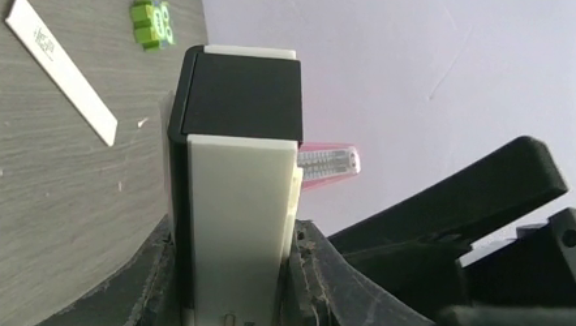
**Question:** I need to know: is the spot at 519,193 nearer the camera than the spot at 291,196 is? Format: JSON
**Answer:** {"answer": false}

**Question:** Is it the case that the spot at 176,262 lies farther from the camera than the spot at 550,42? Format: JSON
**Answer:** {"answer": false}

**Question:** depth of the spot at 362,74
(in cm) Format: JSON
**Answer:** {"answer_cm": 84.0}

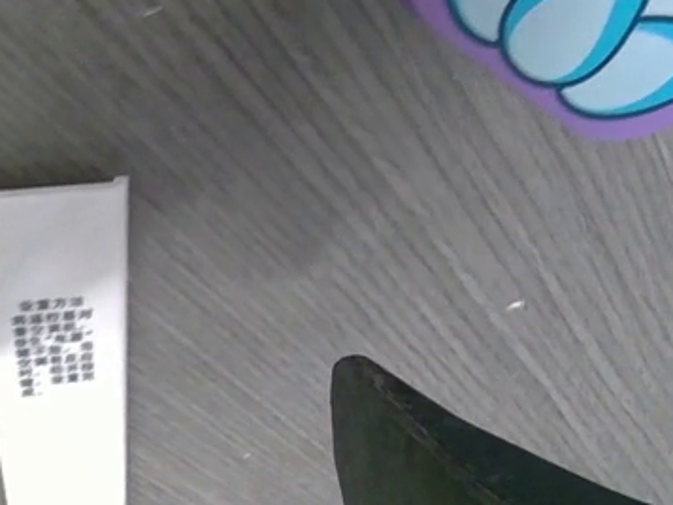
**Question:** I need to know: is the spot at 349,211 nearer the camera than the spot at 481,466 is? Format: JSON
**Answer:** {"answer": false}

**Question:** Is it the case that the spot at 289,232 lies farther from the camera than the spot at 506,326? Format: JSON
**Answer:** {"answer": false}

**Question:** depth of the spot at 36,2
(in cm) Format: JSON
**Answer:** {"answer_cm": 11.4}

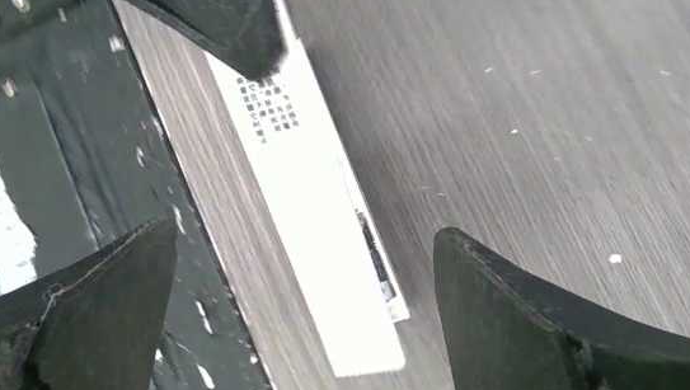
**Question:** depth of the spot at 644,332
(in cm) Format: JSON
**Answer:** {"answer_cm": 8.3}

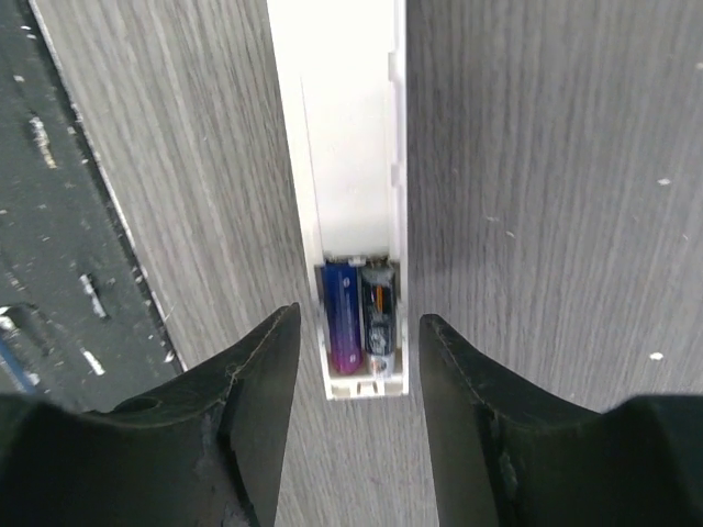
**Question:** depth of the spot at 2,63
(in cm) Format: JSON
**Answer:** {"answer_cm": 12.6}

